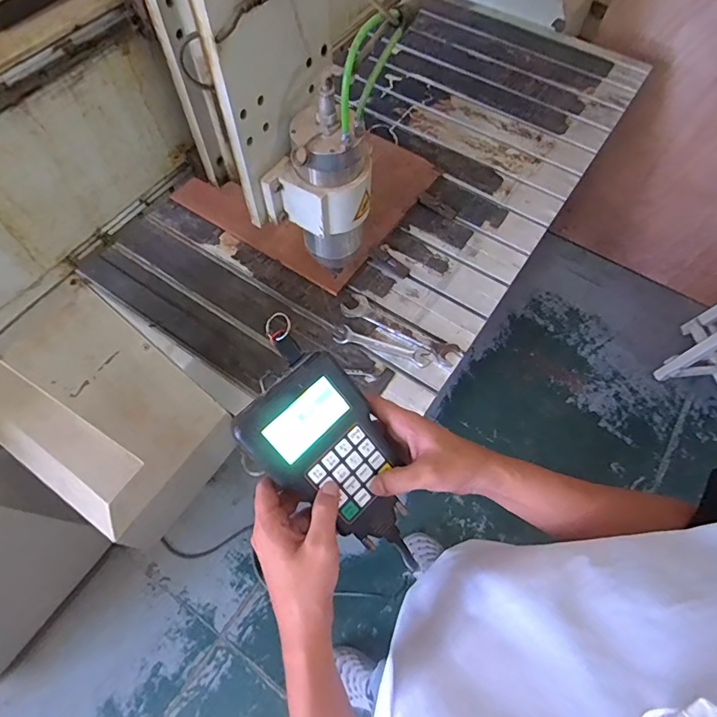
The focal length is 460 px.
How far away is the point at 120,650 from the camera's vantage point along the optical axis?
4.233 feet

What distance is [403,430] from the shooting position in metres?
0.425

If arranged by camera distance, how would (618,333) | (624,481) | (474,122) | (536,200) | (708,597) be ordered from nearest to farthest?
(708,597) < (536,200) < (474,122) < (624,481) < (618,333)

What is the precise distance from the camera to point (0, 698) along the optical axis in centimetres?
122.0

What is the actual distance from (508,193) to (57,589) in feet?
4.689

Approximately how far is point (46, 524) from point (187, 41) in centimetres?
103.8

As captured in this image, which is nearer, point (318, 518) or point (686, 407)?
point (318, 518)

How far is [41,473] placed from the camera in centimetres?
74.4

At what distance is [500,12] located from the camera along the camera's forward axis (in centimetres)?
145.1

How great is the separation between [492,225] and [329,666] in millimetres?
951

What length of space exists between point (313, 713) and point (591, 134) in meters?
1.362

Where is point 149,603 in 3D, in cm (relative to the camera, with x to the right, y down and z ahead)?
(-61.1, 71.8, 133.2)

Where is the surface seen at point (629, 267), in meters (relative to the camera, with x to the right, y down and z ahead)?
(1.137, -0.383, 1.909)

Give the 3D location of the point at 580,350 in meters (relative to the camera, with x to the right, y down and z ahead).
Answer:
(0.855, -0.031, 1.757)

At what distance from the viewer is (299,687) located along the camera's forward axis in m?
0.338

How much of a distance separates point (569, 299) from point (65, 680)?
6.848ft

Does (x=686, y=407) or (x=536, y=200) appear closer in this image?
(x=536, y=200)

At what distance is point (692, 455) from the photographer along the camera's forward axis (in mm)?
1569

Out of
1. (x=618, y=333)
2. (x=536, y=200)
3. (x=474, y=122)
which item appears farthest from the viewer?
(x=618, y=333)

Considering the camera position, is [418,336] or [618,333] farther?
[618,333]

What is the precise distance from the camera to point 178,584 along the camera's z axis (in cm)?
136.2

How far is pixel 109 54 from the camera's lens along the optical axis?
0.498m

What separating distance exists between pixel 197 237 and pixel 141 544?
94.4cm
